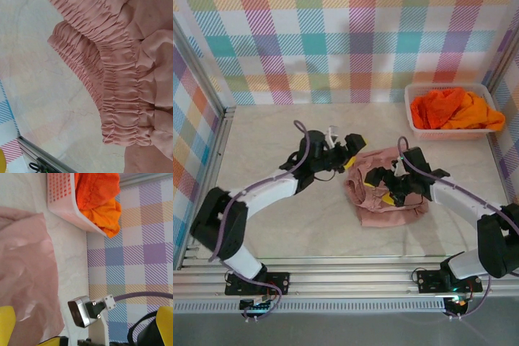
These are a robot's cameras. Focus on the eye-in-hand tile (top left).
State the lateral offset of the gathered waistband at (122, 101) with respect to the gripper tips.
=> 2.6 cm right
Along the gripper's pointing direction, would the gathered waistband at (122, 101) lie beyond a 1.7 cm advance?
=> yep
